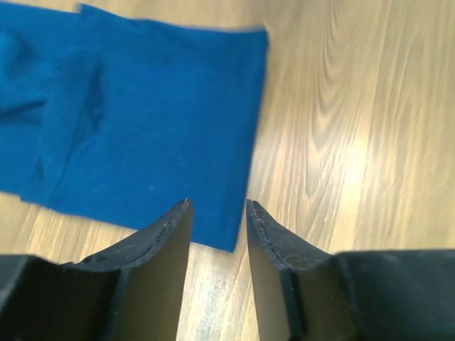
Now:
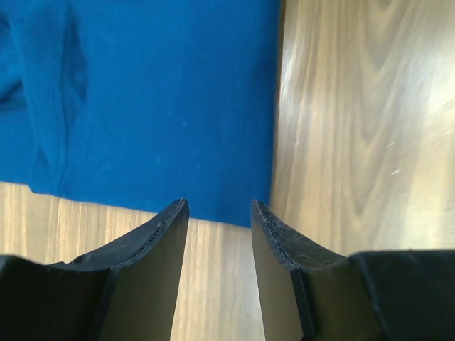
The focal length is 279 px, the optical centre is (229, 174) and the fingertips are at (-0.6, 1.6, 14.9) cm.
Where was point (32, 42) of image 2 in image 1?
[63, 75]
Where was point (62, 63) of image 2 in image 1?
[86, 98]
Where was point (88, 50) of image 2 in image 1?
[110, 91]
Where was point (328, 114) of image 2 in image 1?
[285, 174]
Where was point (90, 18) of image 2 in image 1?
[118, 68]
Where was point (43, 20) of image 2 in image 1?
[76, 63]
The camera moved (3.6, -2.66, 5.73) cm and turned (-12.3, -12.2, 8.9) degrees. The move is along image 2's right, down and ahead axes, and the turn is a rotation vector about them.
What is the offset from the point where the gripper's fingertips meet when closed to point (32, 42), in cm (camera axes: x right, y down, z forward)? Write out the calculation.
Same point in image 1: (63, 75)
Lens distortion: small
Corrected for the turn = (63, 75) rotated by (12.3, 12.2, -8.9) degrees = (107, 39)
Parallax in x = 107 - 32 = 75 px
Pixels from centre = 107 - 229 = -122 px
Depth = (focal length · move right - pixels from centre · move ahead) / parallax = (279 · 3.6 - (-122) · 5.73) / 75 = (1004.4 - (-699.06)) / 75 = 1703.46 / 75 = 22.7 cm
Right of the camera ≈ -16.3 cm
Down from the camera ≈ -10.9 cm
From the fingertips = (right, down, depth) - fingertips = (-16.3, -10.9, 22.7) - (-0.6, 1.6, 14.9) = (-15.7, -12.5, 7.8) cm
Between the fingers? no
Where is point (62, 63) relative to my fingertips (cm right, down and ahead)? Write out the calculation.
Same point in image 1: (86, 98)
Lens distortion: small
Corrected for the turn = (86, 98) rotated by (12.3, 12.2, -8.9) degrees = (133, 58)
Parallax in x = 133 - 62 = 71 px
Pixels from centre = 133 - 229 = -96 px
Depth = (focal length · move right - pixels from centre · move ahead) / parallax = (279 · 3.6 - (-96) · 5.73) / 71 = (1004.4 - (-550.08)) / 71 = 1554.48 / 71 = 21.9 cm
Right of the camera ≈ -13.3 cm
Down from the camera ≈ -8.8 cm
From the fingertips = (right, down, depth) - fingertips = (-13.3, -8.8, 21.9) - (-0.6, 1.6, 14.9) = (-12.7, -10.4, 7.0) cm
Between the fingers? no
